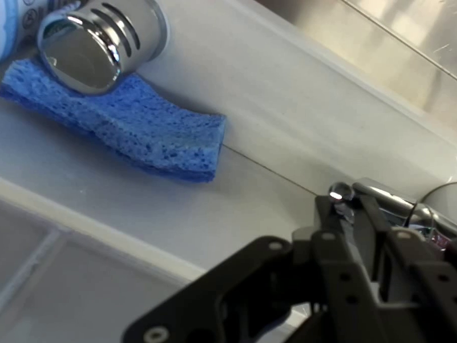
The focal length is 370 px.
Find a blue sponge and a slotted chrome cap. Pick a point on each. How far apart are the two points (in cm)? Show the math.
Blue sponge: at (126, 126), depth ≈ 19.7 cm
Slotted chrome cap: at (85, 50), depth ≈ 17.6 cm
Difference across the image ≈ 3.5 cm
Depth difference = 19.7 − 17.6 = 2.1 cm
Total distance = √(difference across the image² + depth difference²) = √(3.5² + 2.1²) = 4.1 cm
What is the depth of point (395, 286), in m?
0.118
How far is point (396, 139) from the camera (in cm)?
24.5
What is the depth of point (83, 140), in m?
0.215
